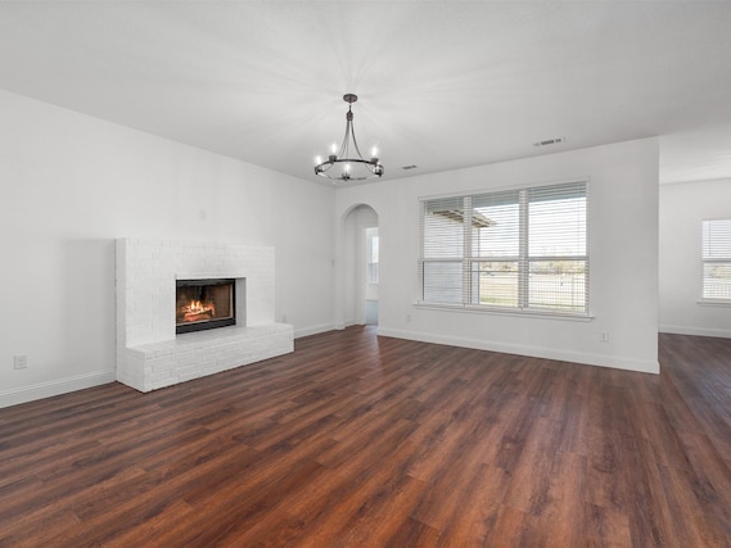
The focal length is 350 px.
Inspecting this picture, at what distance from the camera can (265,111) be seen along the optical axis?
3642 millimetres

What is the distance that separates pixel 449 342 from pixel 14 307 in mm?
5479

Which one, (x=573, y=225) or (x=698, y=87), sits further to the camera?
(x=573, y=225)

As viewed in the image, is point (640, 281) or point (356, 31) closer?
point (356, 31)

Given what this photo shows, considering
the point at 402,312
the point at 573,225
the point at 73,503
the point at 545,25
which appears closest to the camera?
the point at 73,503

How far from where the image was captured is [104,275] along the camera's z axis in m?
3.94

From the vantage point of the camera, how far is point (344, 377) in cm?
410

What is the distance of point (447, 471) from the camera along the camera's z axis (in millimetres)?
2243

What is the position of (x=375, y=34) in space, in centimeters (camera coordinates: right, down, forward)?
(7, -169, 243)

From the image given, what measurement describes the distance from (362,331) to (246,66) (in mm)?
5182

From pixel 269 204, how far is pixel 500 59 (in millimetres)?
4163

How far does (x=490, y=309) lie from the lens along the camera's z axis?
5.51 metres

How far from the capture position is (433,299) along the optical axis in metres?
6.15

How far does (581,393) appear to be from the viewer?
366cm

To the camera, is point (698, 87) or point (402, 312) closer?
point (698, 87)

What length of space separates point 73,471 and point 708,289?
9466mm

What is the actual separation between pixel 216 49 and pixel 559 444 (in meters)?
3.94

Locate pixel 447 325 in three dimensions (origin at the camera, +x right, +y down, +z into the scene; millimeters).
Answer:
(1406, 880, 5911)

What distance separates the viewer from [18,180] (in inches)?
132

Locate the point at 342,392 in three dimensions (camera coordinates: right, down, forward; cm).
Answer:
(-24, 125, 365)

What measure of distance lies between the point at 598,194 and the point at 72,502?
6.02 metres

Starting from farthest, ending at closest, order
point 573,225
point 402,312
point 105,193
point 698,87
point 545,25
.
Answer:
point 402,312
point 573,225
point 105,193
point 698,87
point 545,25

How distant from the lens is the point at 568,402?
11.2 feet
